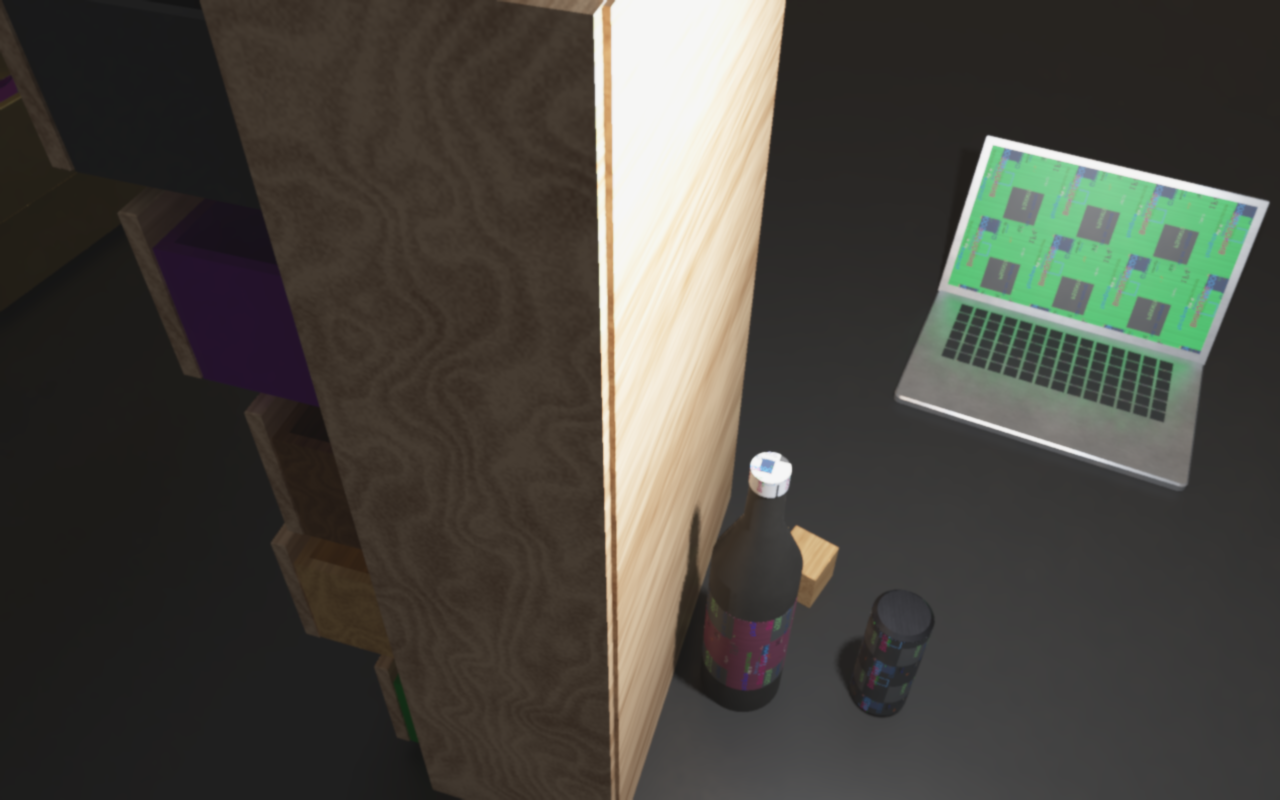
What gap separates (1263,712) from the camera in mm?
979

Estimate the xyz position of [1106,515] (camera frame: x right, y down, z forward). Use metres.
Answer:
(0.508, 0.126, 1.142)

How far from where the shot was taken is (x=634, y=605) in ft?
2.306

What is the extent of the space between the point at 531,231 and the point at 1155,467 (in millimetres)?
971

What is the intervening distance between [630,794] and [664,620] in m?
0.161

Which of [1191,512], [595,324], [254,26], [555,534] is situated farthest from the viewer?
[1191,512]

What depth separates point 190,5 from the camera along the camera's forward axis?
595 mm

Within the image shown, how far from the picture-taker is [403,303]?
0.502 m

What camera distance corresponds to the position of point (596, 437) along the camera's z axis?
1.727 ft

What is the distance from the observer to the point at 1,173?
1233 mm

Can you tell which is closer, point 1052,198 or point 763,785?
point 763,785

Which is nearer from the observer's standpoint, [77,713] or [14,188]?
[77,713]

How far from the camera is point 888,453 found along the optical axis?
120.3cm

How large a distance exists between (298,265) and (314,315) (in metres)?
0.031

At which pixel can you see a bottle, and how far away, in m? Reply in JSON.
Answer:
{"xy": [752, 595], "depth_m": 0.842}

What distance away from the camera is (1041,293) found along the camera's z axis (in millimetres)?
1349

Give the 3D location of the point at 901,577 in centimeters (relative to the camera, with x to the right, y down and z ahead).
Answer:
(27.0, 18.3, 108.2)

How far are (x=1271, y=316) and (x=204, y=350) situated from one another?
132.9 centimetres
